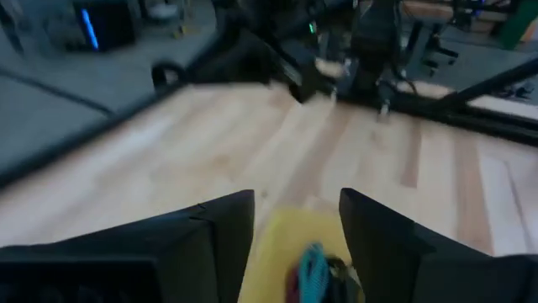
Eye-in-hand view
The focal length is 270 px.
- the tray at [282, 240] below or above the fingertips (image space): Below.
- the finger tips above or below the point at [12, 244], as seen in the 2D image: Above.
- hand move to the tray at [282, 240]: 0 centimetres left, 12 centimetres down, 14 centimetres forward.
